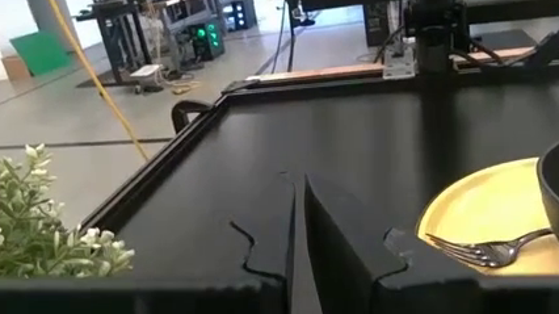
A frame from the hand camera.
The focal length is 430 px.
Estimate depth: the yellow plate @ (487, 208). I need it in m. -> approx. 0.348 m
Estimate depth: the fork. I need it in m. -> approx. 0.306 m
how much to move the arm left or right and up or down so it lines up with the fork
I need it in m. -> right: 0.157 m, down: 0.142 m
how much left or right till im lined up with the yellow plate
I need it in m. -> right: 0.175 m
